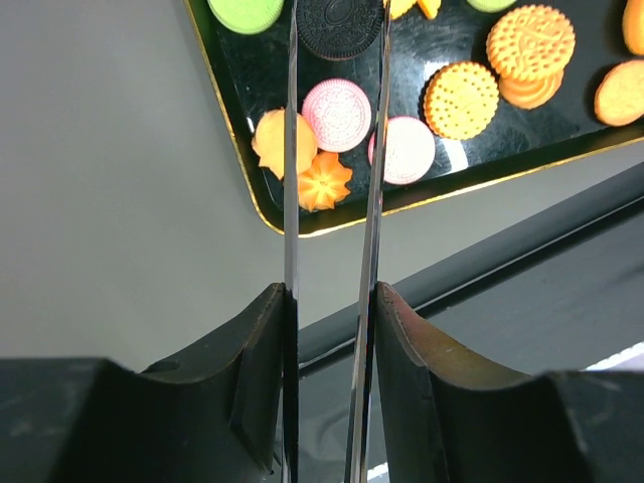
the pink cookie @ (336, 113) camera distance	248 mm
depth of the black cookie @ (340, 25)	164 mm
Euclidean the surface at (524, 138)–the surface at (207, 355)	271 mm
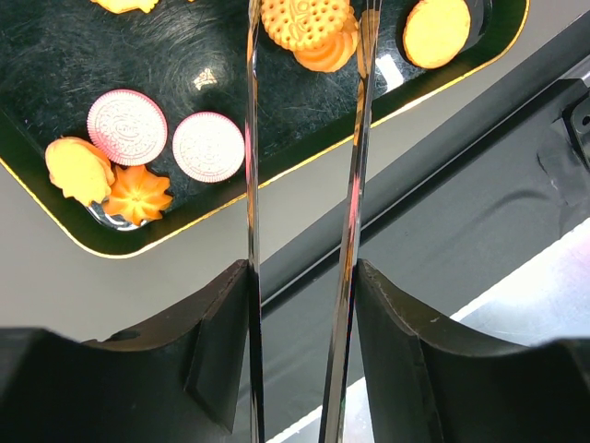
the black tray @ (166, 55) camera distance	209 mm
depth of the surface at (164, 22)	202 mm
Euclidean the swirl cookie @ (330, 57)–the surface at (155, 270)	193 mm
